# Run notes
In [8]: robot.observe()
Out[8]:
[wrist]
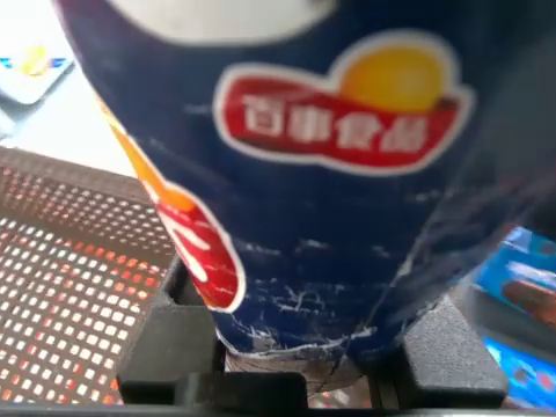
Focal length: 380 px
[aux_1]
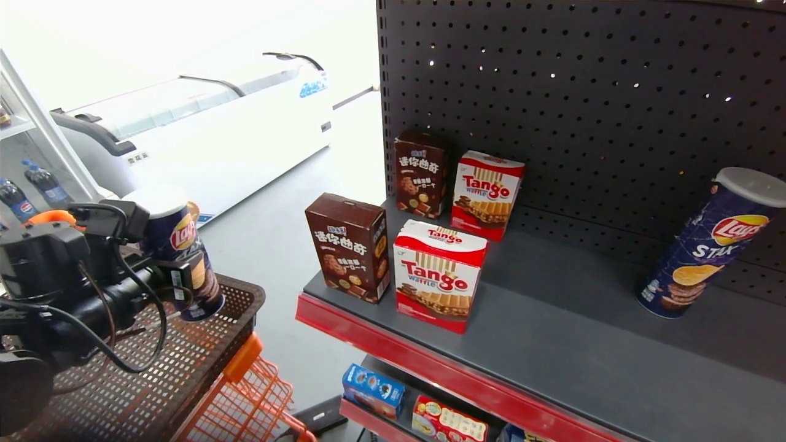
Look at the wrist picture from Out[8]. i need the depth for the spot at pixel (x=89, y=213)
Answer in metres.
about 0.290 meters
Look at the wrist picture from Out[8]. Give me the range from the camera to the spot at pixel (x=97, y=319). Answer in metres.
about 0.295 meters
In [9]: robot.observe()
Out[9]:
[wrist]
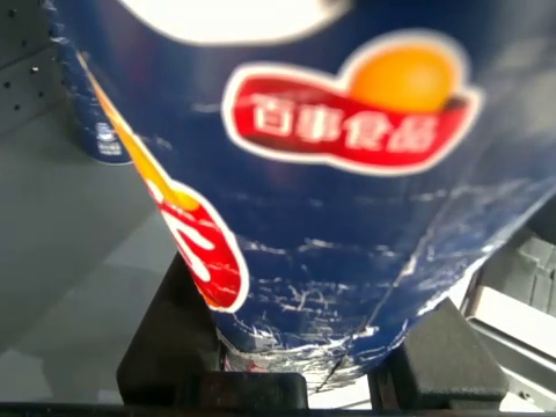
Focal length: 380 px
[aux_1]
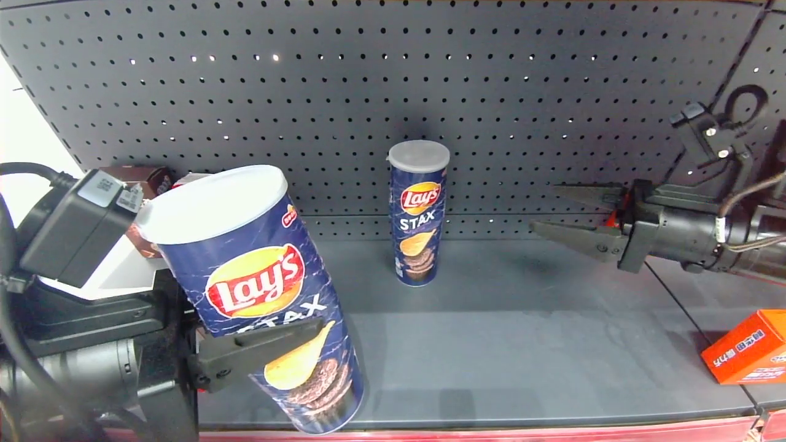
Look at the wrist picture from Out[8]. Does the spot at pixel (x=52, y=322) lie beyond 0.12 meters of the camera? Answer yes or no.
yes
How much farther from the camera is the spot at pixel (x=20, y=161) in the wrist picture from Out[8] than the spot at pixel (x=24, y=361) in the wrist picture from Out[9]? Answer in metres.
0.064 meters
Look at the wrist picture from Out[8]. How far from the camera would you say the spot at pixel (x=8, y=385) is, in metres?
about 0.274 meters
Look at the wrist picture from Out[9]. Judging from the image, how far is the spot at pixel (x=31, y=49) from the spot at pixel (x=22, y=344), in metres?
about 0.231 meters
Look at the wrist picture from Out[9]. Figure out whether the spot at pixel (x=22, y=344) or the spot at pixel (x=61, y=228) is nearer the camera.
the spot at pixel (x=22, y=344)
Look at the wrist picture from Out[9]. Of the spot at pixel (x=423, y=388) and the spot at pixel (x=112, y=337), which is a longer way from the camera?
the spot at pixel (x=112, y=337)
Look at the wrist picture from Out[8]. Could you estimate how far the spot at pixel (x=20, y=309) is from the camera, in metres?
about 0.302 meters
